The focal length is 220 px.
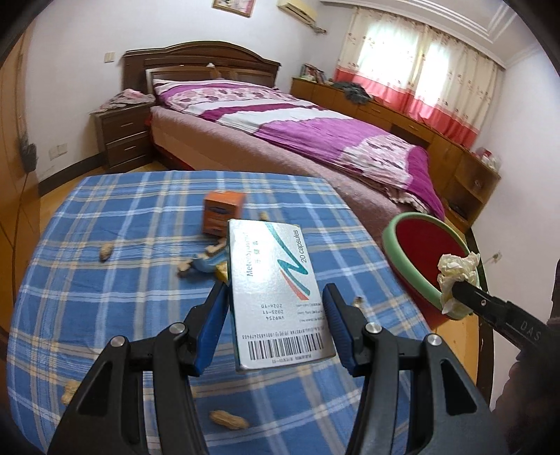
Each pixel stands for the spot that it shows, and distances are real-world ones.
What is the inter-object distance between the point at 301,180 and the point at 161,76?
1.79 metres

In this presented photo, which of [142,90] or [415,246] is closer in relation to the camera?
[415,246]

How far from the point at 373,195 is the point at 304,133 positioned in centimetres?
42.7

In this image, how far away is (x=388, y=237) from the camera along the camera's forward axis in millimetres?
329

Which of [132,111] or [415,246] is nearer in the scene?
[415,246]

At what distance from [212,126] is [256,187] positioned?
83.9 cm

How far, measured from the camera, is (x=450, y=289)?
144 millimetres

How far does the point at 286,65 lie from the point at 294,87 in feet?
1.39

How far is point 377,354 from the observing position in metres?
0.06

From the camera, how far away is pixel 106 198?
28.5 cm

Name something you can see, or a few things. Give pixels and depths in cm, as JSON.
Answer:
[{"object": "capsule box", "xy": [277, 294], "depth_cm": 10.7}, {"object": "counter", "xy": [105, 291], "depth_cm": 17.7}]

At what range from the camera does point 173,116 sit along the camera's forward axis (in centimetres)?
114.7

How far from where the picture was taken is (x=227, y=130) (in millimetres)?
984

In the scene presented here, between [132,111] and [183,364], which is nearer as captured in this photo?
[183,364]

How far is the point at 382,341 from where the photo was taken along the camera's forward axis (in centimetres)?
6.7

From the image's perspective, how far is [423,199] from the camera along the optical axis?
63.3 cm

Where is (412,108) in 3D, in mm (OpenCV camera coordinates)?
(1937, -1759, 2258)

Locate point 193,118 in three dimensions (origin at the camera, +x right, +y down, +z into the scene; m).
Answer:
(-0.507, -0.680, 1.097)
